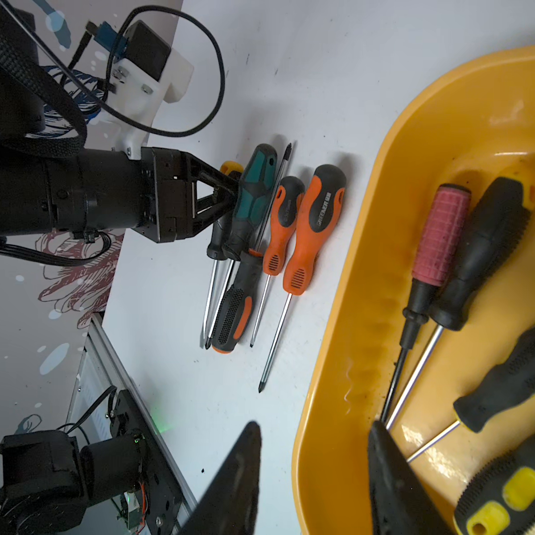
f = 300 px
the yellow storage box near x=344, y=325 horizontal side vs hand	Right.
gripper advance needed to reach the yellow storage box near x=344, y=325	70 mm.
